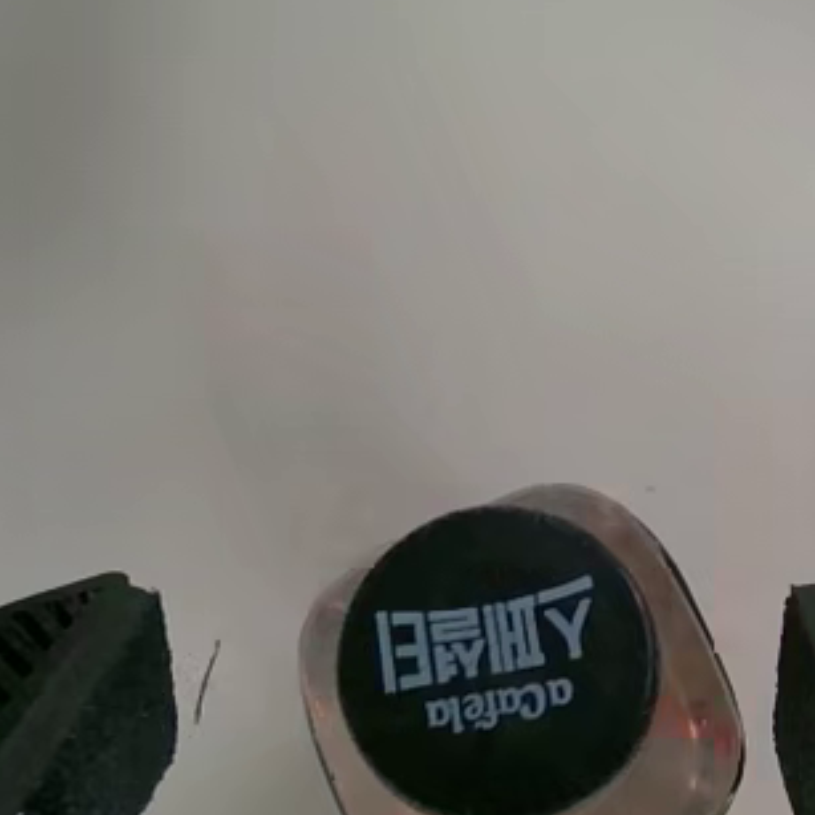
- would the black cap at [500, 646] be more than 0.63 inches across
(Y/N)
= Y
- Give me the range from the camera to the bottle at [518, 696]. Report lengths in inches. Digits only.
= 4.8
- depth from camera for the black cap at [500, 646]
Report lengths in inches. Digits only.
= 4.8
